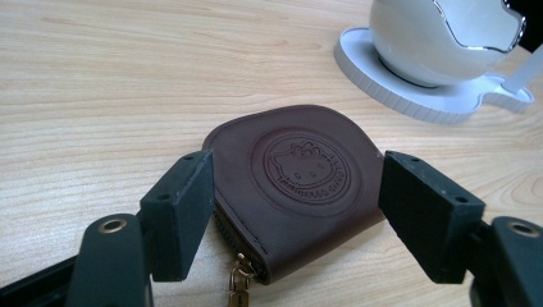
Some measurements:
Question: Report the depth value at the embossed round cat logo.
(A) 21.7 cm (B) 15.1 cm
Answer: (B) 15.1 cm

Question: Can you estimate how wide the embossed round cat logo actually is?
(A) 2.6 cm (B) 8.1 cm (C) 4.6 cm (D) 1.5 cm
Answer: (C) 4.6 cm

